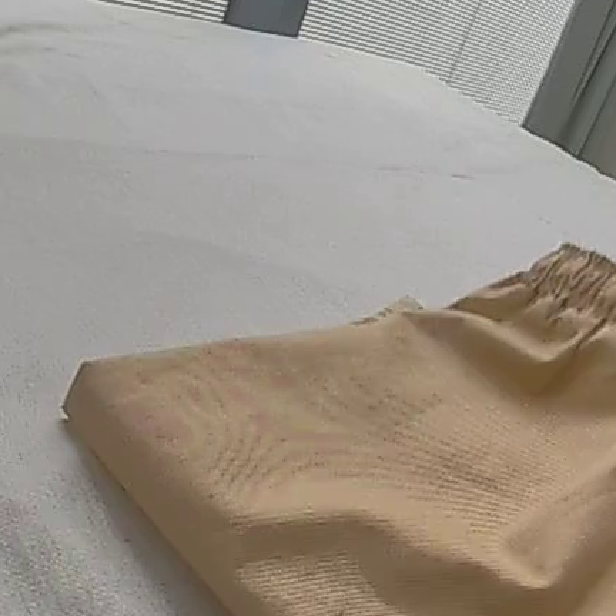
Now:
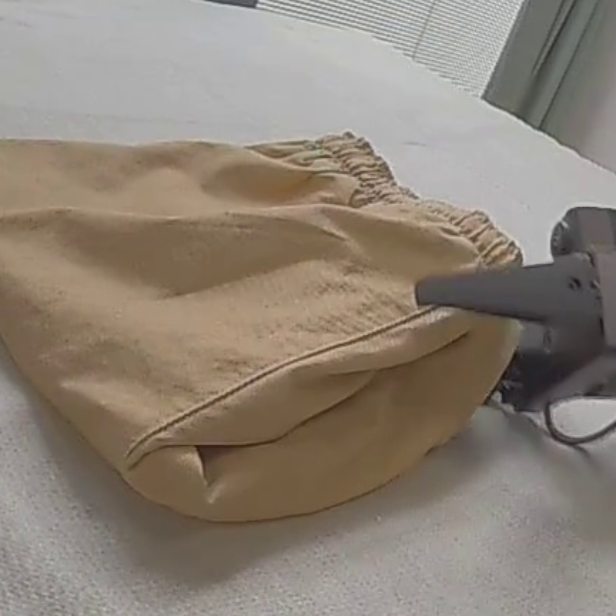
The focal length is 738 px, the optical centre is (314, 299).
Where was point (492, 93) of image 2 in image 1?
[533, 123]
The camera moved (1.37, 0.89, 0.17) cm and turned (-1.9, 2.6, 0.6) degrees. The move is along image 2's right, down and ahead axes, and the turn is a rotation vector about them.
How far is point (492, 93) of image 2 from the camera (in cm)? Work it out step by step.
In image 1: (533, 123)
Lens distortion: too large to triangulate
Estimated depth ≈ 202.3 cm
